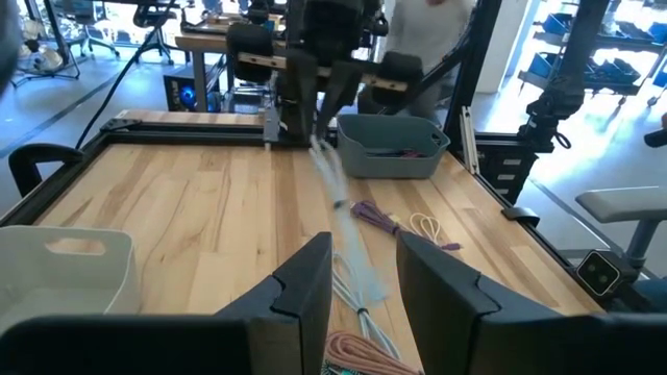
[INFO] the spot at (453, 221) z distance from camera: 22 in.
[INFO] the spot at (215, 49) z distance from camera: 70 in.
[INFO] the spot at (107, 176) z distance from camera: 22 in.
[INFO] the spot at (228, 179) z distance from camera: 24 in.
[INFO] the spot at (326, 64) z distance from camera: 12 in.
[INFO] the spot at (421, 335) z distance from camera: 3 in.
